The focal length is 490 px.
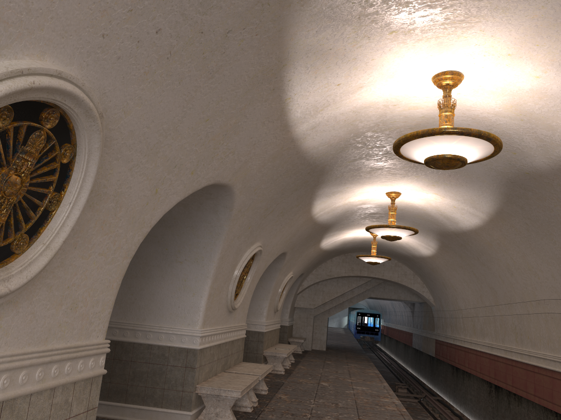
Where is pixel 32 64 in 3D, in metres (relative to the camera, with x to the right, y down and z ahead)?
(-1.09, -0.64, 2.12)

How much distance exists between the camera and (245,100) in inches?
160

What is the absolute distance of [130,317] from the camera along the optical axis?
21.6 ft

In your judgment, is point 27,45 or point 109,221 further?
point 109,221

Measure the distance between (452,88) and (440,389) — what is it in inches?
613

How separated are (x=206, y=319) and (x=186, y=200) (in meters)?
1.78

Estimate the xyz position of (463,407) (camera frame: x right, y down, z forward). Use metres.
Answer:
(5.45, 5.89, 14.45)

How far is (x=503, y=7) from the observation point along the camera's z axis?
3.72 meters

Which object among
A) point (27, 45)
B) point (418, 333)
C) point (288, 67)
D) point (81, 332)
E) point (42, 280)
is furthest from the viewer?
point (418, 333)

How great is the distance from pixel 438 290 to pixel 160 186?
1452 centimetres

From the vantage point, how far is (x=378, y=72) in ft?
15.3

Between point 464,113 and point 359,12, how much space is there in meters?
2.53

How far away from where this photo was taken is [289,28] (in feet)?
11.5

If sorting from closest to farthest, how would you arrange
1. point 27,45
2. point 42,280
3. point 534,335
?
point 27,45 < point 42,280 < point 534,335

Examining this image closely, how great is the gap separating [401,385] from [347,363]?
3272 millimetres

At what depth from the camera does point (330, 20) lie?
11.9 feet

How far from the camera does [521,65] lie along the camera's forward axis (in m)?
4.42

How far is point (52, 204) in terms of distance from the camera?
273cm

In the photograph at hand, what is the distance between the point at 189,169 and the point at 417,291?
15.7 metres

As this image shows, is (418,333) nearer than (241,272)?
No

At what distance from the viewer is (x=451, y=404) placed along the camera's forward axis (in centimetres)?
1572

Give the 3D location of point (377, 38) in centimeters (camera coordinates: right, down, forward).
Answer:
(81, -144, 407)

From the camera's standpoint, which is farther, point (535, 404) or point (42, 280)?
point (535, 404)
